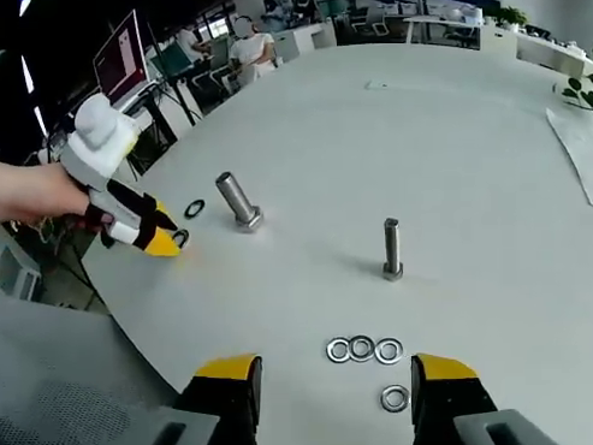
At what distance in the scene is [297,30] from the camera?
280.7cm

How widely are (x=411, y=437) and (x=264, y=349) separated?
128mm

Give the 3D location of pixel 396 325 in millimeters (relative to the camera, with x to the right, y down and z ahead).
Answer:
(70, 73, 161)

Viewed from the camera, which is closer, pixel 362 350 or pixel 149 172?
pixel 362 350

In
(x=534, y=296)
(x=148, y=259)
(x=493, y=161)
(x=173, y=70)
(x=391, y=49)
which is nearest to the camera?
(x=534, y=296)

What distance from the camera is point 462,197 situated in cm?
21.4

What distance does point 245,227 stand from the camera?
0.270 meters

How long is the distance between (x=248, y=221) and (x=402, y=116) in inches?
11.08

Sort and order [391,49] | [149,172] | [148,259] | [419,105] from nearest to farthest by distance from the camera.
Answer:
[148,259] < [419,105] < [149,172] < [391,49]

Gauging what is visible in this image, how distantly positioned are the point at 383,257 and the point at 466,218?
0.299ft

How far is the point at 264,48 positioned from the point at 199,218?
239.3cm

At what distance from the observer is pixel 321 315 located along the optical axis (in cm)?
18.5

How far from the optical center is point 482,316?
5.45 inches

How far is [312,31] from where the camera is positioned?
118.79 inches

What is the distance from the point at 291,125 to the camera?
424 millimetres

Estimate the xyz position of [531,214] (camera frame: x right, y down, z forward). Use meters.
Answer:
(0.229, -0.015, 0.172)

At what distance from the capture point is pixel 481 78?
0.408m

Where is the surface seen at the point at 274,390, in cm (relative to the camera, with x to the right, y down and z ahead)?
(-1.9, 12.1, 15.6)

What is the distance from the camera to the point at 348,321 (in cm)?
17.5

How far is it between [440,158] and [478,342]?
0.702ft

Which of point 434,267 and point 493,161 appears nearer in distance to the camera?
point 434,267

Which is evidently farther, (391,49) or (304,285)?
(391,49)

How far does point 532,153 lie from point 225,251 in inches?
16.20
